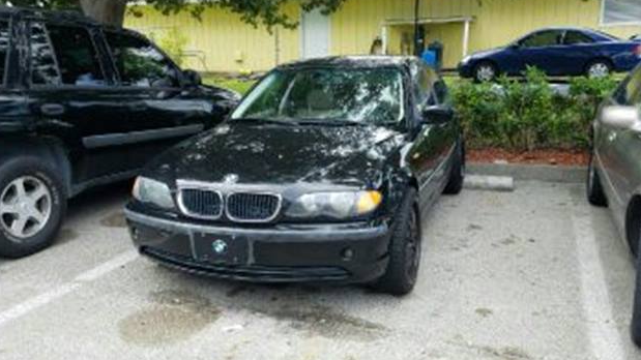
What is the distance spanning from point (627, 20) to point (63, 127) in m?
17.9

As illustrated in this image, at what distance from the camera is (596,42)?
52.7ft

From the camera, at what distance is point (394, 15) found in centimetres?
2122

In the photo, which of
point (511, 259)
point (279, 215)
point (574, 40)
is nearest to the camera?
point (279, 215)

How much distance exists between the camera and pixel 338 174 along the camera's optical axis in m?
3.91

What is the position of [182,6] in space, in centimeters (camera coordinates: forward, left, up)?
(1076, 225, 283)

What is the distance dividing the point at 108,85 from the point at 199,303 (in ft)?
8.35

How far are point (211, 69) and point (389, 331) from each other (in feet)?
68.5

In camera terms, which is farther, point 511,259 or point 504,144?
point 504,144

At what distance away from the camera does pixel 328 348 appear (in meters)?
3.56

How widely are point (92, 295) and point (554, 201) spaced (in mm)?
4528

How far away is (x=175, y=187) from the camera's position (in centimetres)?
400

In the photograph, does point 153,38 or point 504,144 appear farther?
point 153,38

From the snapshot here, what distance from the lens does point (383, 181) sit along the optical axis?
155 inches

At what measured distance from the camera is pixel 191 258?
3.94 meters

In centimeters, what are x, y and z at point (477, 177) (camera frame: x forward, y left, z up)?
(749, -178, 3)

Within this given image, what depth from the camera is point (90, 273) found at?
185 inches

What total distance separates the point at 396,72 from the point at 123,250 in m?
2.57

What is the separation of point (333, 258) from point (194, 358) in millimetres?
928

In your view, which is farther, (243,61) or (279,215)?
(243,61)

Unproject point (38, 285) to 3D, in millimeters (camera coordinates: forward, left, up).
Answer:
(4472, 1914, -714)

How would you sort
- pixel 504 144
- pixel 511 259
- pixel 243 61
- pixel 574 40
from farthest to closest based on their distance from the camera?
pixel 243 61 → pixel 574 40 → pixel 504 144 → pixel 511 259

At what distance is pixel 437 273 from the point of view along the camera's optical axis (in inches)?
183
